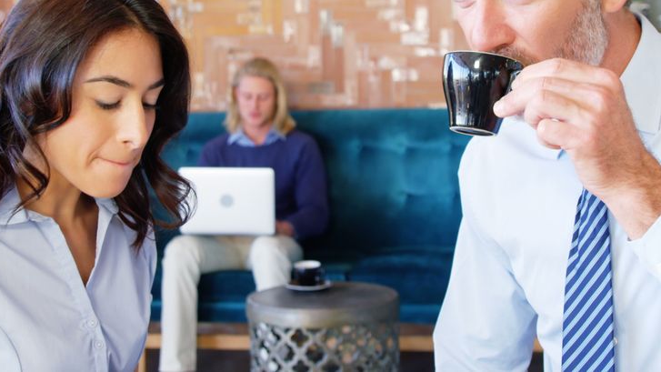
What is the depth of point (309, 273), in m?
3.29
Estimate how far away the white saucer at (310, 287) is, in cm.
328.3
